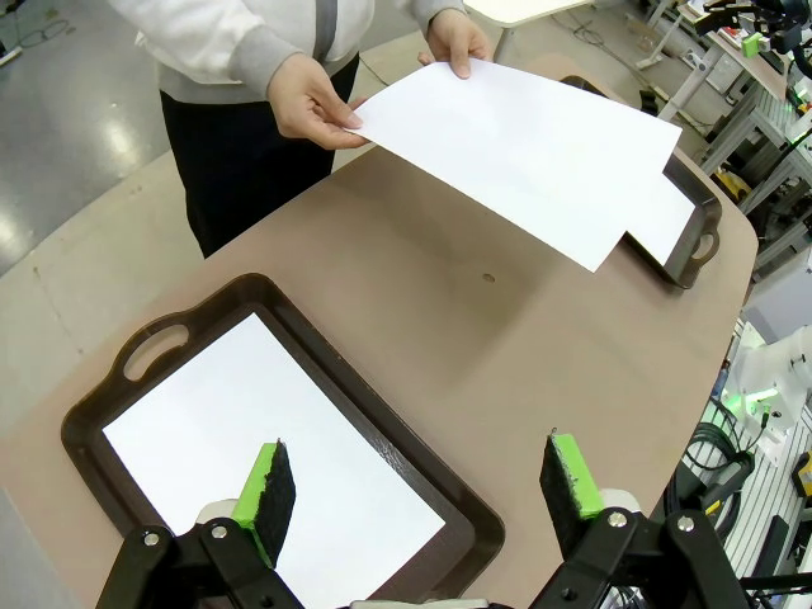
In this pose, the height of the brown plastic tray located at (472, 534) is 2 cm.
